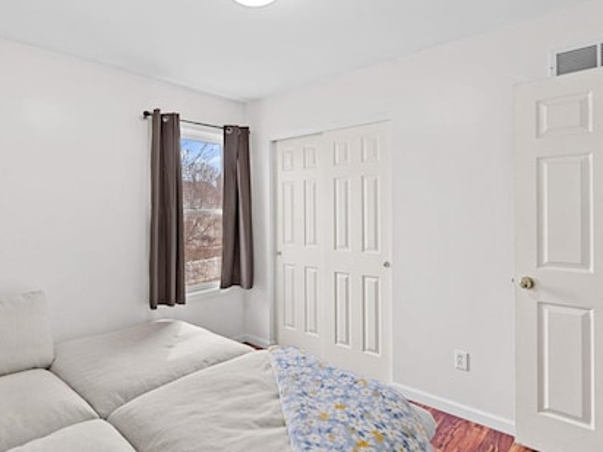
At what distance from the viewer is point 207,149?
3467 millimetres

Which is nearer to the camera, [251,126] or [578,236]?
[578,236]

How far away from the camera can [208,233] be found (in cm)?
352

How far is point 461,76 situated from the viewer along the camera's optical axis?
2.64 meters

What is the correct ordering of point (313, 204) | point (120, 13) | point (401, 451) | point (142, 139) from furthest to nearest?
1. point (313, 204)
2. point (142, 139)
3. point (120, 13)
4. point (401, 451)

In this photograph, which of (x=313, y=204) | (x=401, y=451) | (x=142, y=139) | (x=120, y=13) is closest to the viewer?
(x=401, y=451)

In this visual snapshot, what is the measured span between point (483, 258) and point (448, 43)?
138 cm

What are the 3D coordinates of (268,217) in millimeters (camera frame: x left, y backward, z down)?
(336, -3722, -89)

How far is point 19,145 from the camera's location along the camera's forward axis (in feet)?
7.14

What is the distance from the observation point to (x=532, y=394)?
7.88ft

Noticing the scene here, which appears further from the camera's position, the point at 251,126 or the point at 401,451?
the point at 251,126

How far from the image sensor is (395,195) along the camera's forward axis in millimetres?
2946

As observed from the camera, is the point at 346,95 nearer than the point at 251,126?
Yes

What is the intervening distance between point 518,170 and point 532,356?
3.32 ft

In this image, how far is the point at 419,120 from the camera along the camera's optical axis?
2808 mm

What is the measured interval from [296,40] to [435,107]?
1017mm

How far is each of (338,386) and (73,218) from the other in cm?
199

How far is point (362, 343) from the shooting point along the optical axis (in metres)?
3.23

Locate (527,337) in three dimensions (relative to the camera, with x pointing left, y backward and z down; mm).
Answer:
(-1197, -2406, 598)

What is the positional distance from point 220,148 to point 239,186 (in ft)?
1.30

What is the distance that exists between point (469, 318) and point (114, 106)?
2794 mm

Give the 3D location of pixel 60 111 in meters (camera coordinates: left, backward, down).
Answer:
(1.60, -2.37, -0.76)

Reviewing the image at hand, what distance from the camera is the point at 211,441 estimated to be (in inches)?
53.6
